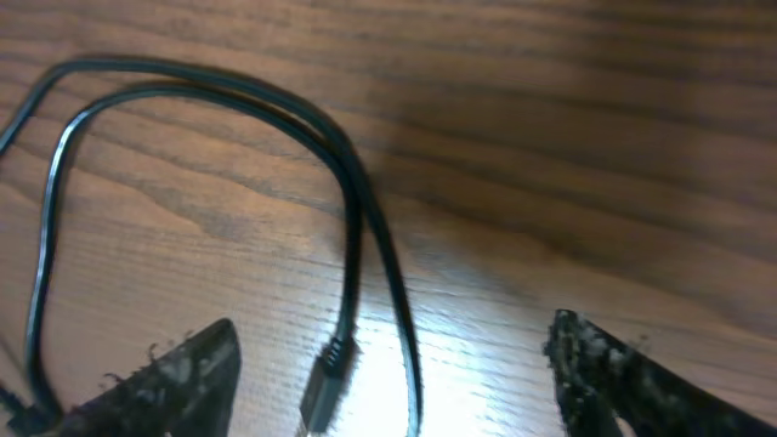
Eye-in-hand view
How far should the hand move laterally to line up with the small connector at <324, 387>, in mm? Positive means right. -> -21
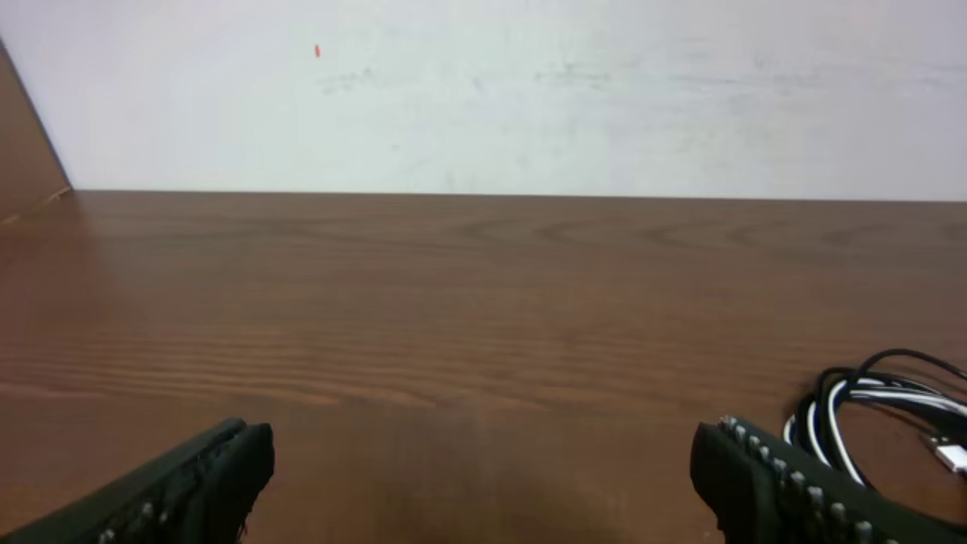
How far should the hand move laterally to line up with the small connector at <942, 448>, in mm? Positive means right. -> 268
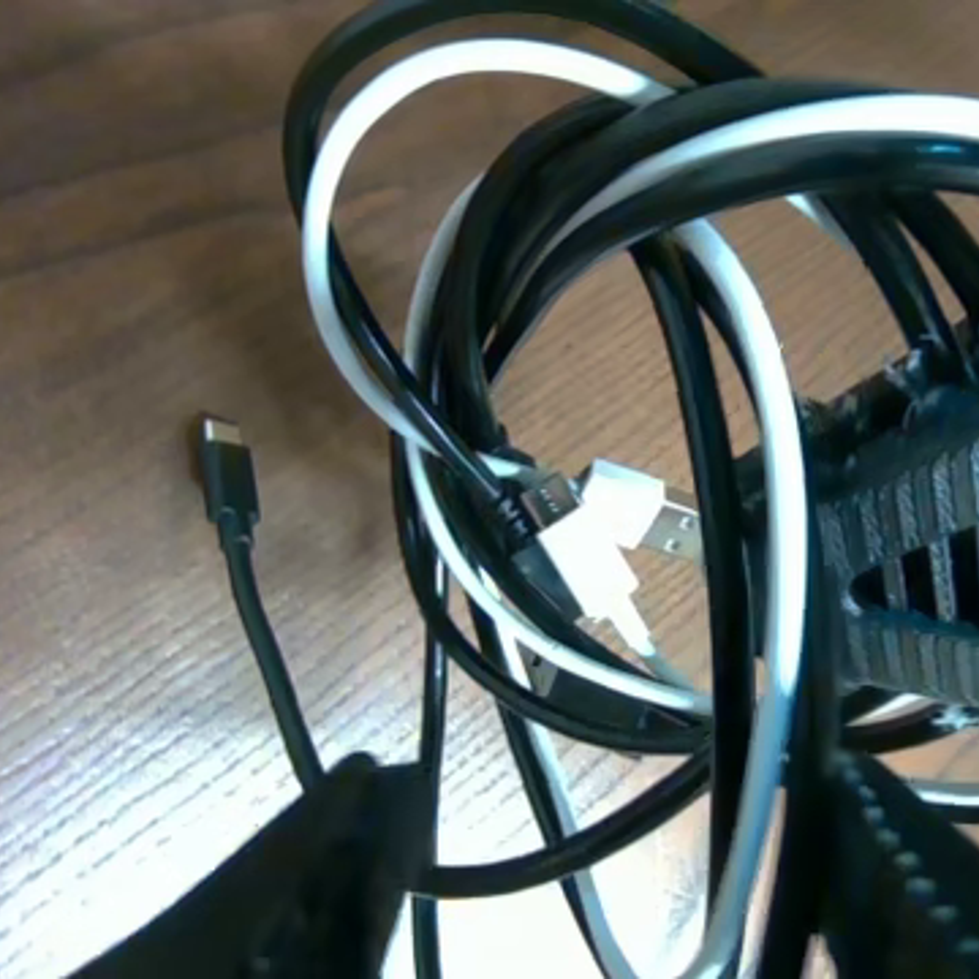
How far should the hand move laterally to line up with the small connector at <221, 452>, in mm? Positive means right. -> -84
